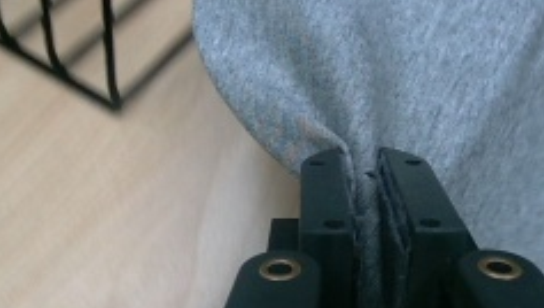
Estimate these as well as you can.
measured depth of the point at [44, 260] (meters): 0.17
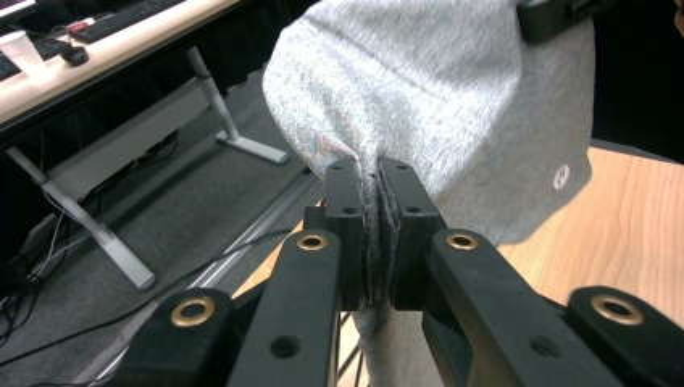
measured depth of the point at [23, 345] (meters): 1.21
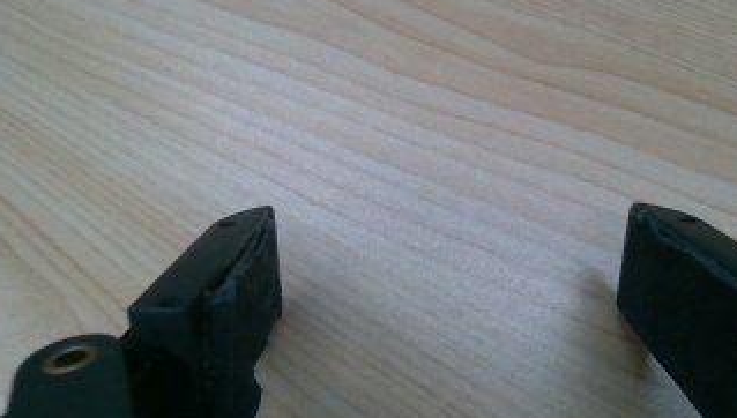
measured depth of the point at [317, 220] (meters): 0.11
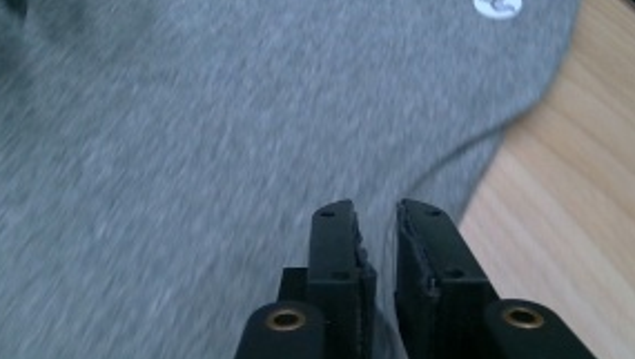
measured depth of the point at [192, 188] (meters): 0.13
